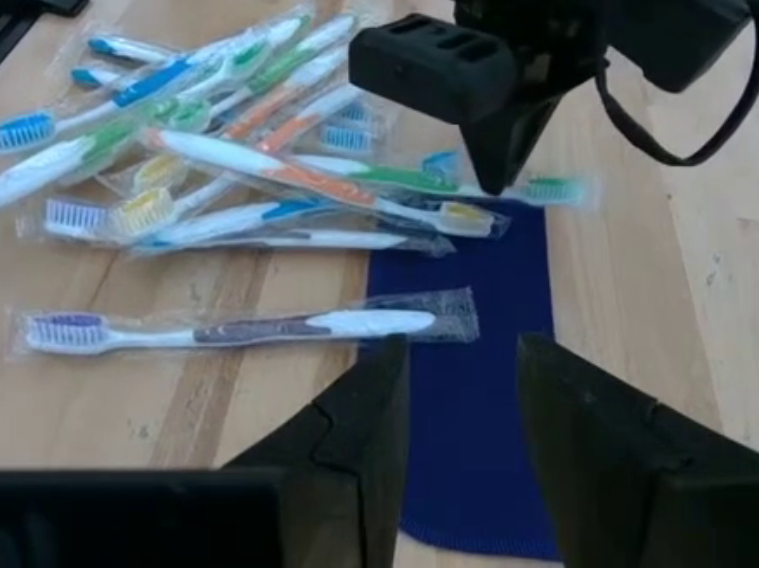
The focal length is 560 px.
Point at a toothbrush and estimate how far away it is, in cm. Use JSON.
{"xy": [63, 333], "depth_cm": 23.6}
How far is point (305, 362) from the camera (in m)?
0.256
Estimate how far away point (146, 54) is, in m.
0.335
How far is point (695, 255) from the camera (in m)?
0.336
